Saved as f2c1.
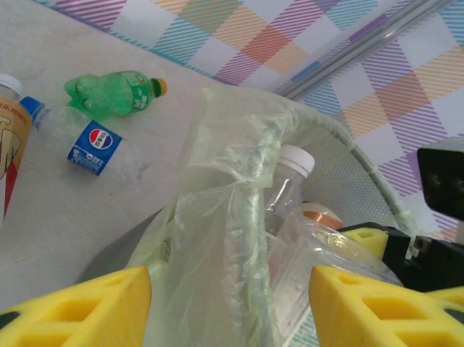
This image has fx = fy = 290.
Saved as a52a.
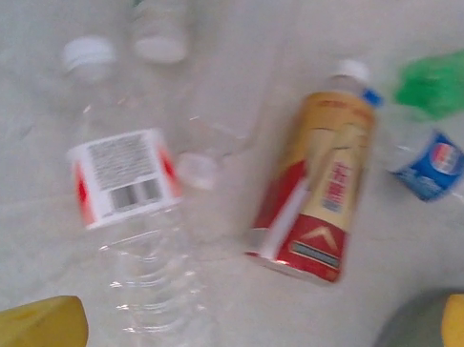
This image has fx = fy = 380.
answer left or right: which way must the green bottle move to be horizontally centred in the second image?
left
